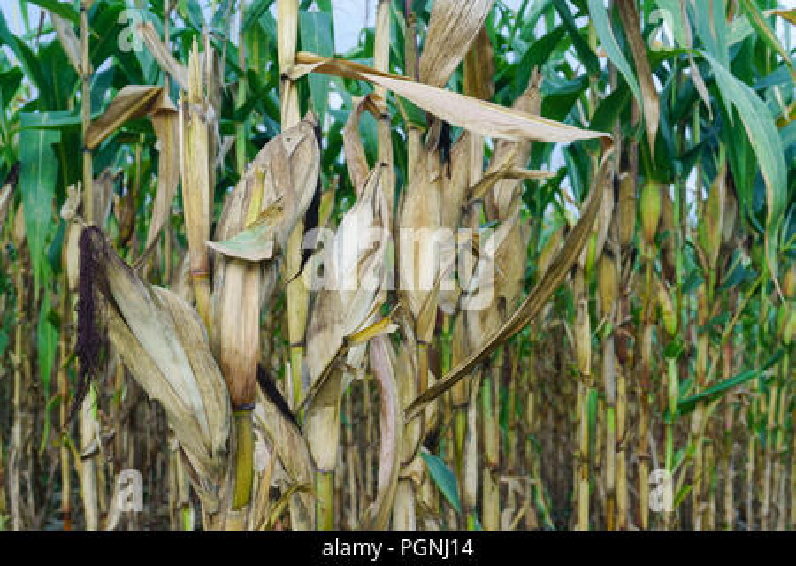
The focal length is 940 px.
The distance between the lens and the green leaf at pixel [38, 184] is 149.1 cm.
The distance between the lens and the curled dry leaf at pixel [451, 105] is 94.2 cm.
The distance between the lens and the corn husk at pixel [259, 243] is 88.6 cm.
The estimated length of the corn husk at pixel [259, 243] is 28.4 cm.
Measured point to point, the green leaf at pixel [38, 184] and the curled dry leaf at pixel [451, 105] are 83.2 cm apart.
